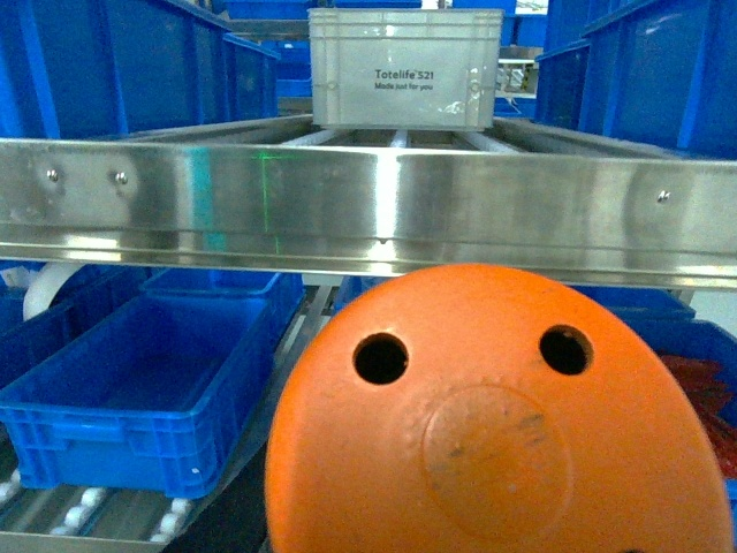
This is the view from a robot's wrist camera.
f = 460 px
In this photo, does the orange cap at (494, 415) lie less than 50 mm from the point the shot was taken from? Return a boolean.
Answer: false
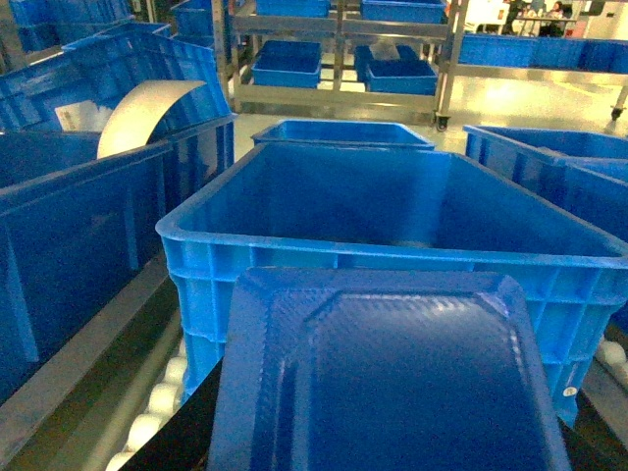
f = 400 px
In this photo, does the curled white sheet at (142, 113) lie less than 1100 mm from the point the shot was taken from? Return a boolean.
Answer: true
